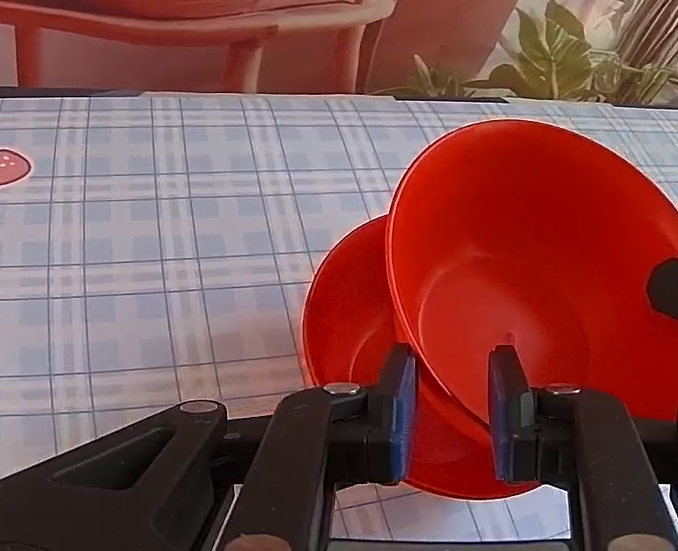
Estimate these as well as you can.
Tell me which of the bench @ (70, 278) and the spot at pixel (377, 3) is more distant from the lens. spot at pixel (377, 3)
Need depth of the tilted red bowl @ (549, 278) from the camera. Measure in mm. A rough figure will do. 215
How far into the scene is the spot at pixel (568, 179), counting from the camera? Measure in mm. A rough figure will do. 202
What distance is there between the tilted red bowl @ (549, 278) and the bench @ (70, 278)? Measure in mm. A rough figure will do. 179
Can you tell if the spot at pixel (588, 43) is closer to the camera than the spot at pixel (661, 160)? no
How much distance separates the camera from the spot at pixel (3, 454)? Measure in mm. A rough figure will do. 200
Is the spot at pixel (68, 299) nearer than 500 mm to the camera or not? yes
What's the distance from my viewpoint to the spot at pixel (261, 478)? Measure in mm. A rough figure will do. 79
